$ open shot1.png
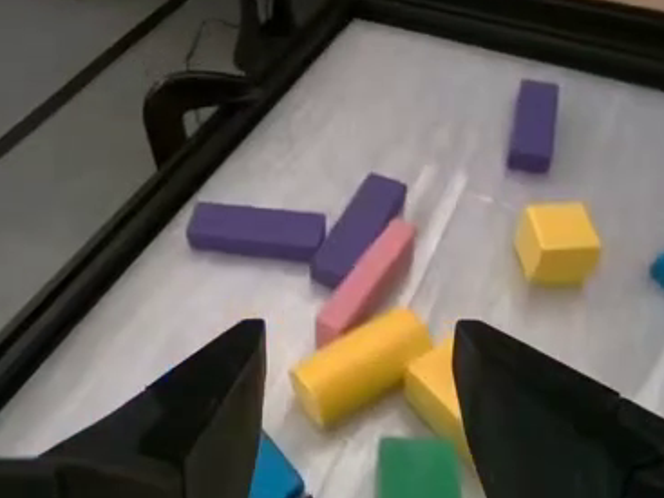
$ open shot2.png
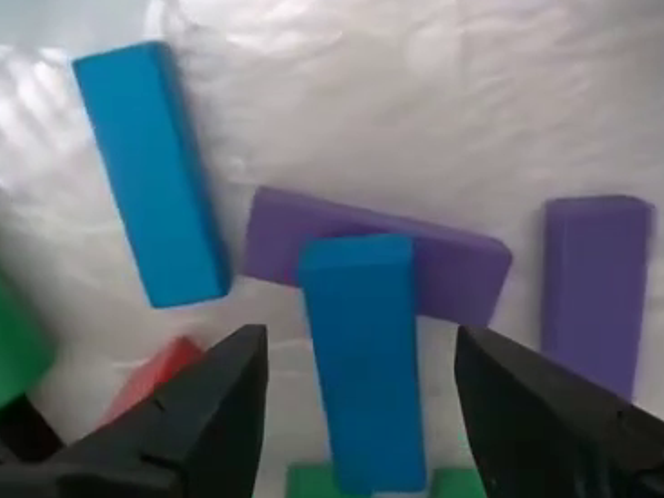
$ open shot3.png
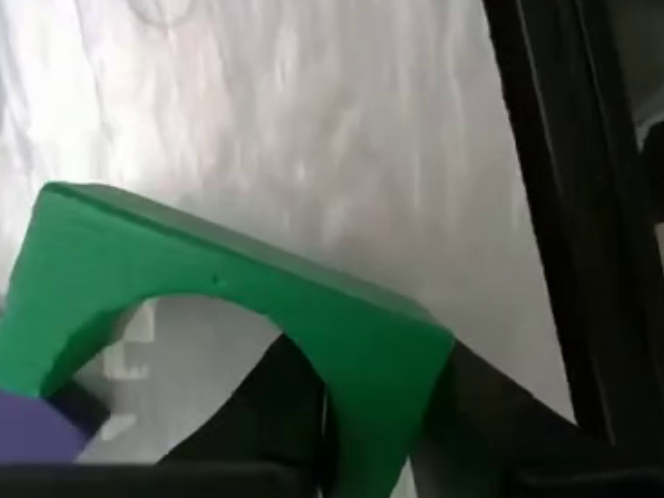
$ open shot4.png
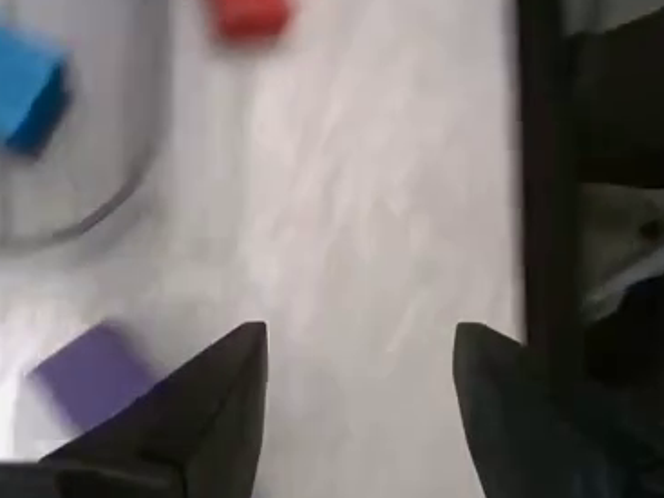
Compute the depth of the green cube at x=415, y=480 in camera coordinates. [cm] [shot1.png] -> The green cube at x=415, y=480 appears at a camera distance of 22.6cm.
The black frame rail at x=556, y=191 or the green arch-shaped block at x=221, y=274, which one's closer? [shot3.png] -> Checking the green arch-shaped block at x=221, y=274 against the black frame rail at x=556, y=191, the one with less depth is the green arch-shaped block.
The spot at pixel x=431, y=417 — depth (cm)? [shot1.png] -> The spot at pixel x=431, y=417 has a depth from the camera of 25.9cm.
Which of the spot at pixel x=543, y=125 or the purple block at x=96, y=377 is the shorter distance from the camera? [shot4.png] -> Out of the spot at pixel x=543, y=125 and the purple block at x=96, y=377, closest to the camera is the purple block at x=96, y=377.
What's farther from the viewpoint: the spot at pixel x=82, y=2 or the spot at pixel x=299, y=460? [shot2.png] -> Of the spot at pixel x=82, y=2 and the spot at pixel x=299, y=460, the more distant from the viewpoint is the spot at pixel x=299, y=460.
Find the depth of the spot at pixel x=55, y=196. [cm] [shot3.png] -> Measured from the camera, the spot at pixel x=55, y=196 is 7.4cm away.
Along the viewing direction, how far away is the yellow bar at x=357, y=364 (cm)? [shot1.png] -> The yellow bar at x=357, y=364 has a depth from the camera of 25.9cm.
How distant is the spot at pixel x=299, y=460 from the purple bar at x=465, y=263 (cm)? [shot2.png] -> The purple bar at x=465, y=263 and the spot at pixel x=299, y=460 are 9.8cm apart.
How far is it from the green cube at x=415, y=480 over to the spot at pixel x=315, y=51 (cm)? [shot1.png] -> distance from the green cube at x=415, y=480 to the spot at pixel x=315, y=51 is roughly 34.6cm
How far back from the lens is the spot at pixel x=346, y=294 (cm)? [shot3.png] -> The z-distance from the camera to the spot at pixel x=346, y=294 is 7.7cm.
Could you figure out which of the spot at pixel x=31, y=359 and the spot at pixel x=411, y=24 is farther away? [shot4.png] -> Of the spot at pixel x=31, y=359 and the spot at pixel x=411, y=24, the one farther from the camera is the spot at pixel x=411, y=24.
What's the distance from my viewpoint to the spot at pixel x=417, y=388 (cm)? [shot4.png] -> Along the camera's viewing axis, the spot at pixel x=417, y=388 is 19.8cm out.
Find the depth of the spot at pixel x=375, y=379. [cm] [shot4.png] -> The distance between the lens and the spot at pixel x=375, y=379 is 19.4cm.
